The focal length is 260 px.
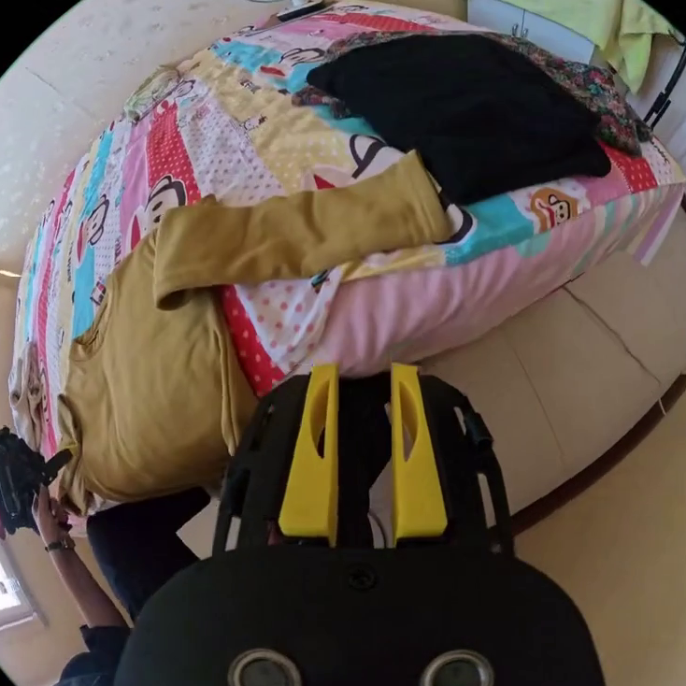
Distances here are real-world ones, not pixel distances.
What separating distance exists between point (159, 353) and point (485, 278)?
385 mm

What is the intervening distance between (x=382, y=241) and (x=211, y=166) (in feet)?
1.15

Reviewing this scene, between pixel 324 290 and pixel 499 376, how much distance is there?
29.82 inches

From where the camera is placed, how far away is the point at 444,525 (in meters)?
0.05

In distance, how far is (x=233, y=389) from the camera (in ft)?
0.84

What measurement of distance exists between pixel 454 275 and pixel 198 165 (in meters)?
0.47

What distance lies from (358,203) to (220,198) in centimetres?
22.4

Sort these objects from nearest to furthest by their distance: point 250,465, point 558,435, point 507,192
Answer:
point 250,465 < point 507,192 < point 558,435

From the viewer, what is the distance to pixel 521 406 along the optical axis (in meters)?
0.72

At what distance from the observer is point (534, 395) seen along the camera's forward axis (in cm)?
72.0

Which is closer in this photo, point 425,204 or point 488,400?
point 425,204

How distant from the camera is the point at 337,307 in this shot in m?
0.25

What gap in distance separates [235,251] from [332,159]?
17.9 centimetres

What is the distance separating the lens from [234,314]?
28.0cm

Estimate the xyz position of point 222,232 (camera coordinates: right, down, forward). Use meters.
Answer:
(-0.136, -0.127, 0.271)

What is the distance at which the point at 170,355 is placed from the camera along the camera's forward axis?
0.28 meters

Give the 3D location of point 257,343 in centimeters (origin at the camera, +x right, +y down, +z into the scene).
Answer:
(-8.9, -0.1, 26.7)

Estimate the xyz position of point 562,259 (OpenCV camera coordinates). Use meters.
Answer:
(0.264, -0.113, 0.245)

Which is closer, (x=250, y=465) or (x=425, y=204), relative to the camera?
(x=250, y=465)

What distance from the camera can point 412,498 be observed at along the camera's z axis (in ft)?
0.20

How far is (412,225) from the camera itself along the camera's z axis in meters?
0.24

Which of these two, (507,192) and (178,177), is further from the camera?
(178,177)

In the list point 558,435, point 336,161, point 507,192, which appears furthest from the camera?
point 558,435
